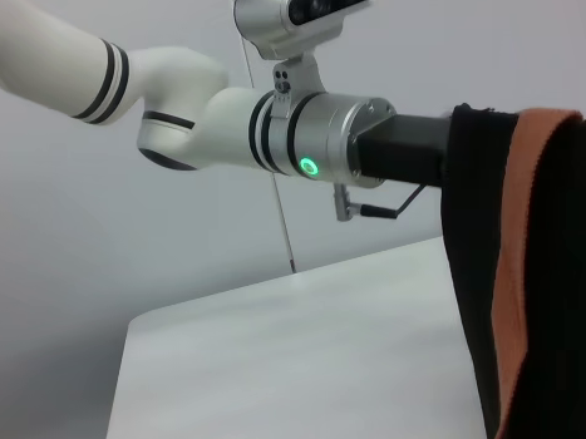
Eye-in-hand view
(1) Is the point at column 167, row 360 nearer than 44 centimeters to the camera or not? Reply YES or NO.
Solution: NO
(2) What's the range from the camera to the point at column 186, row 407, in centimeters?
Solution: 57.4 centimeters
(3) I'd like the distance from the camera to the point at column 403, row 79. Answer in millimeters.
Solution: 842 millimeters
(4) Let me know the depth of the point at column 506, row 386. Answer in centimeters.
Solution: 29.3 centimeters
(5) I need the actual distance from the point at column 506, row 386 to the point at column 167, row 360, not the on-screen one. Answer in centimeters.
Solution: 43.3 centimeters
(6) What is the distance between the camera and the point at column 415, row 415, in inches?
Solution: 19.4 inches
